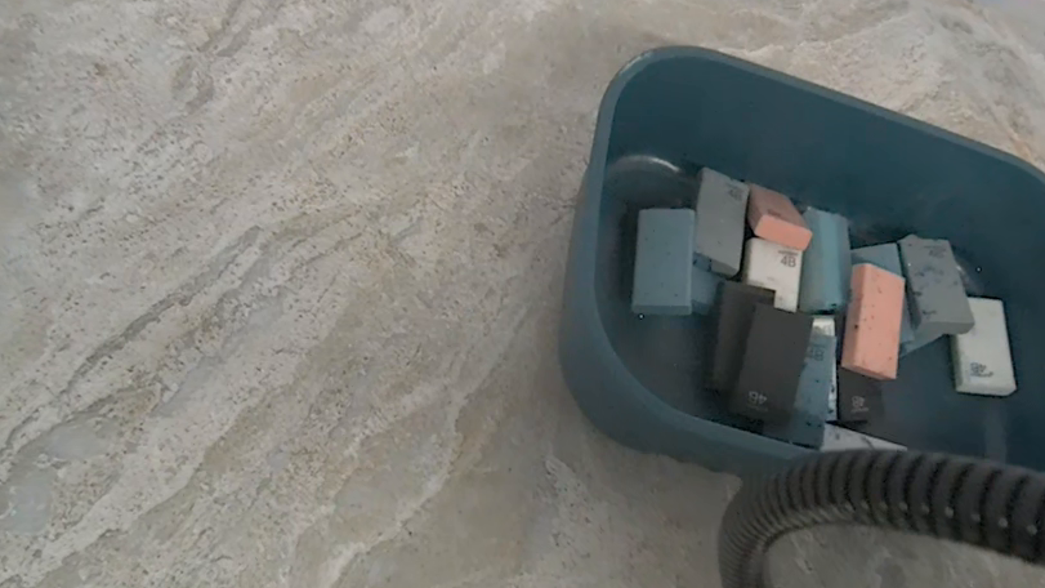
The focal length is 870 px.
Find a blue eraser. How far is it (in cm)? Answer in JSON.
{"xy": [660, 268], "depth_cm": 36.8}
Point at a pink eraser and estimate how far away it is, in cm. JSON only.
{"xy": [875, 301], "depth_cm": 38.3}
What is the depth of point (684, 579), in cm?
34.8
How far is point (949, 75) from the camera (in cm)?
51.1
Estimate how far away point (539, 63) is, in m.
0.429
